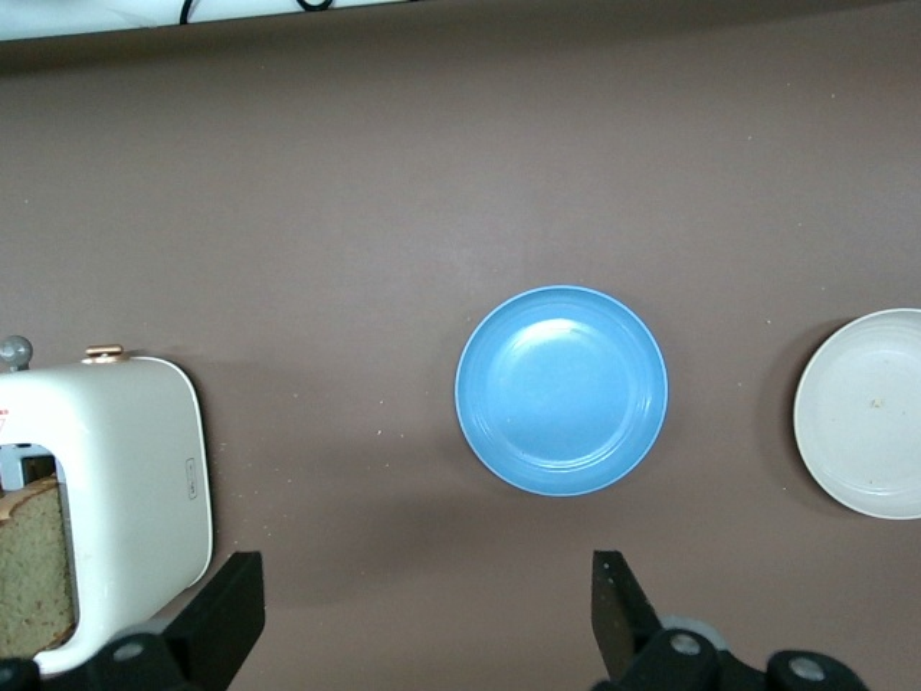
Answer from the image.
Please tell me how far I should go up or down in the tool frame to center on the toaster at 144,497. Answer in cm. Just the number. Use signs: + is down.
7.8
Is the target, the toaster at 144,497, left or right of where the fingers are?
left
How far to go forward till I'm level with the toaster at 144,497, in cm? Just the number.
27.0
